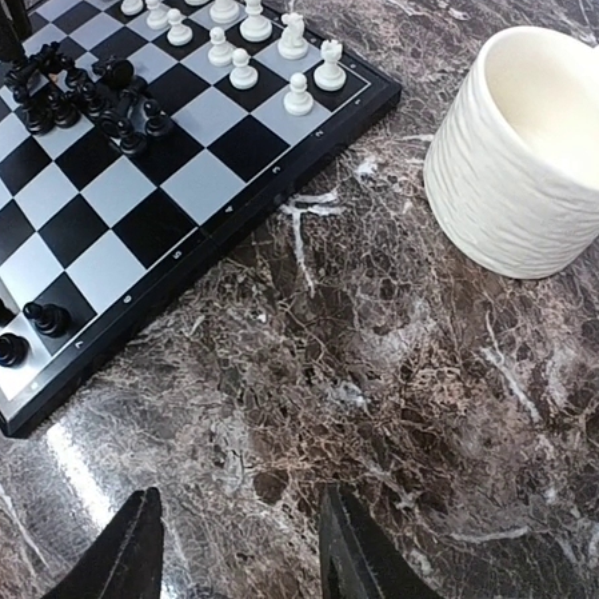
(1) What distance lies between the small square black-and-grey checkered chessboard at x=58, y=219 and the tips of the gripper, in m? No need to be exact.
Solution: about 0.19 m
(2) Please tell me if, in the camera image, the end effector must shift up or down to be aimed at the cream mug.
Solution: up
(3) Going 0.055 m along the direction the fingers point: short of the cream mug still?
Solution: yep
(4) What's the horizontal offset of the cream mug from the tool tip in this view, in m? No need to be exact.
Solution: 0.11 m to the right
